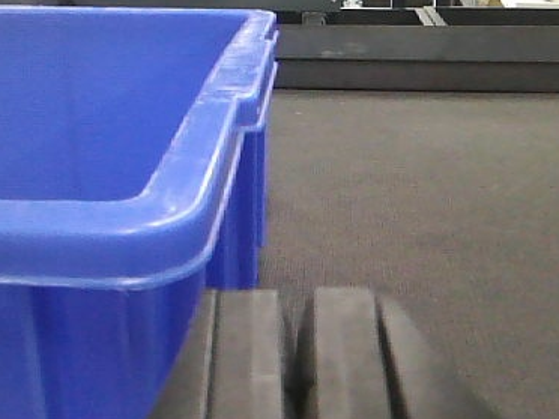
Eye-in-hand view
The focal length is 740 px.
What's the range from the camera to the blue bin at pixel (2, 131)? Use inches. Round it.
approximately 21 inches
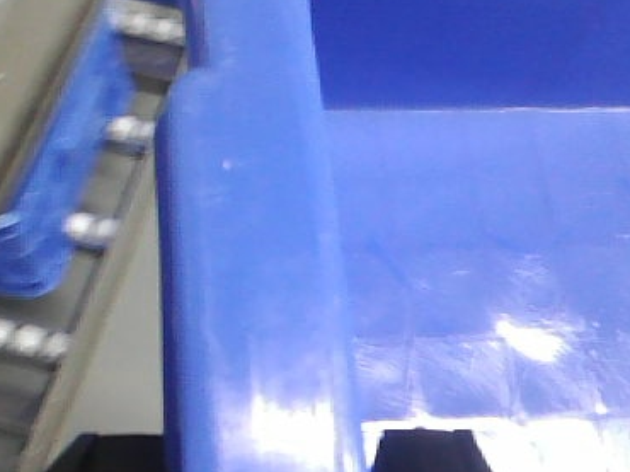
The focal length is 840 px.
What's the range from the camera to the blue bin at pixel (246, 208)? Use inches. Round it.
approximately 4 inches
